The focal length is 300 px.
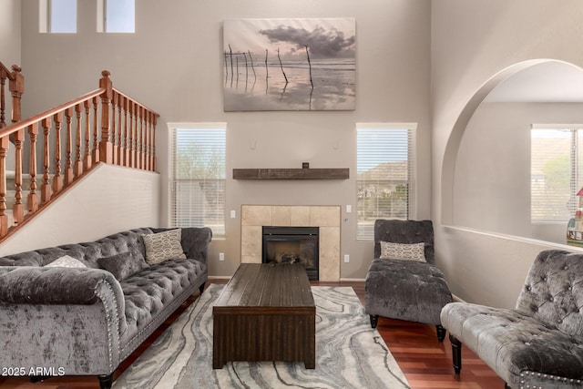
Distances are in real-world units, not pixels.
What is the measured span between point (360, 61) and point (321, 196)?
2214 mm

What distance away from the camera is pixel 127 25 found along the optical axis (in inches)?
194

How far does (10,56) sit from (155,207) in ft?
10.3

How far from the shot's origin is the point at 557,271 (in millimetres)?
2104

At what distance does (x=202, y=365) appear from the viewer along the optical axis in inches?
91.4

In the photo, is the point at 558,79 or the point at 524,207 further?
the point at 524,207

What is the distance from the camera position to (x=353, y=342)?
2.71 meters

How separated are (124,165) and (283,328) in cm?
305

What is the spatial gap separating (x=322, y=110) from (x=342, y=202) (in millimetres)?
1485

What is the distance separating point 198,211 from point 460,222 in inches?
161

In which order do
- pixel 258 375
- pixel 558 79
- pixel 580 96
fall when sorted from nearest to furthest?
1. pixel 258 375
2. pixel 558 79
3. pixel 580 96

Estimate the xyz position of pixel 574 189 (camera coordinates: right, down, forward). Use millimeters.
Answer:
(4725, -76, 5090)

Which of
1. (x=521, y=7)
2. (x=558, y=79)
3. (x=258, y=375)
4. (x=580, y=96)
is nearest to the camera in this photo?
(x=258, y=375)

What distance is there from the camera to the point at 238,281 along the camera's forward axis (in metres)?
2.94

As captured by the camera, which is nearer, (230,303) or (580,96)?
(230,303)

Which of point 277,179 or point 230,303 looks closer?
point 230,303

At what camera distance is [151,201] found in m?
4.66

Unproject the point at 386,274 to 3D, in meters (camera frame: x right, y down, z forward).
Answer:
(0.96, 0.81, 3.06)

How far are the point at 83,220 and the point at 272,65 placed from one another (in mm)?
3361

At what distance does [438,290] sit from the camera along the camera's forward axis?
2.83m

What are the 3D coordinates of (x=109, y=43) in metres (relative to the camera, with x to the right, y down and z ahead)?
(-2.88, -2.40, 4.84)

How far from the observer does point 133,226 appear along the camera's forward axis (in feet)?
13.6

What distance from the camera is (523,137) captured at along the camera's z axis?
495 cm
